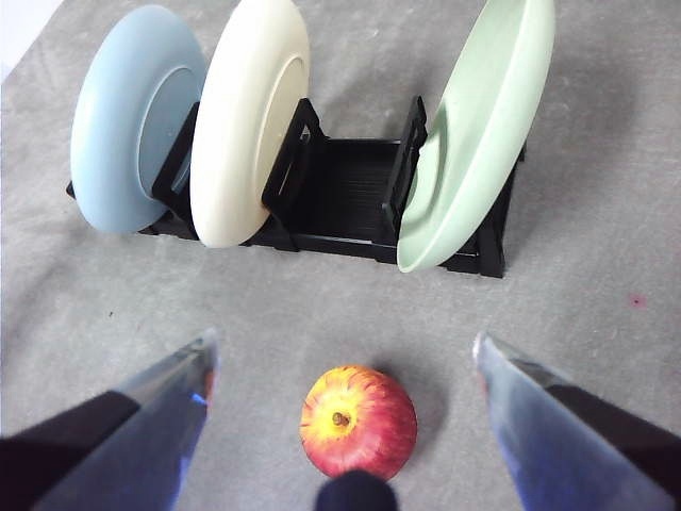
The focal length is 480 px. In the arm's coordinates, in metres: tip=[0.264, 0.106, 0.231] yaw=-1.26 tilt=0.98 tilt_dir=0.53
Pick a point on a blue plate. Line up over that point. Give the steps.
Blue plate: at (127, 117)
Going straight down, the gripper lands at: (449, 470)
Gap right in the image ≈ -0.191 m
Gap up in the image ≈ 0.224 m
Image right, in the arm's axes = (cos(yaw), sin(yaw)) = (cos(-1.26), sin(-1.26)) = (0.306, -0.952)
Image up, in the arm's axes = (-sin(yaw), cos(yaw)) = (0.952, 0.306)
Move = gap right · image right + gap up · image up = -0.191 · (0.306, -0.952) + 0.224 · (0.952, 0.306) = (0.155, 0.250) m
Goal = tip + move = (0.264, 0.106) + (0.155, 0.250) = (0.419, 0.356) m
Distance to move = √(0.155² + 0.250²) = 0.294 m
Lined up already (within 0.02 m)? 0.294 ≥ 0.02, so no
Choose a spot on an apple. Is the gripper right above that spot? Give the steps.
Apple: at (360, 422)
Going straight down, the gripper lands at: (449, 470)
Gap right in the image ≈ -0.041 m
Gap up in the image ≈ 0.019 m
Image right, in the arm's axes = (cos(yaw), sin(yaw)) = (cos(-1.26), sin(-1.26)) = (0.306, -0.952)
Image up, in the arm's axes = (-sin(yaw), cos(yaw)) = (0.952, 0.306)
Move = gap right · image right + gap up · image up = -0.041 · (0.306, -0.952) + 0.019 · (0.952, 0.306) = (0.006, 0.045) m
Goal = tip + move = (0.264, 0.106) + (0.006, 0.045) = (0.270, 0.151) m
Distance to move = √(0.006² + 0.045²) = 0.045 m
Lined up (within 0.02 m)? 0.045 ≥ 0.02, so no
